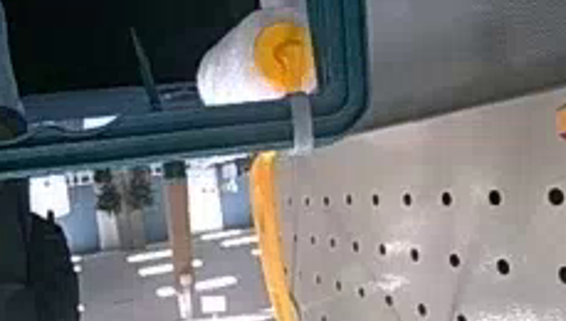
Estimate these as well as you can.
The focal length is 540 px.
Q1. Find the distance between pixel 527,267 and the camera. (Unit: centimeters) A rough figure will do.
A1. 22 cm

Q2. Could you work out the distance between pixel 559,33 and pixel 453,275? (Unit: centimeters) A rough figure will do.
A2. 12 cm

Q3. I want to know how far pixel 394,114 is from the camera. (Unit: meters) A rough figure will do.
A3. 0.35 m

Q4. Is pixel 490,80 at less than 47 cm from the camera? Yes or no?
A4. yes

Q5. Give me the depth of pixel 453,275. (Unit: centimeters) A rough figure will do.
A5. 26 cm

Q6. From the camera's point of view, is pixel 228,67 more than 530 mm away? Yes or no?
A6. no

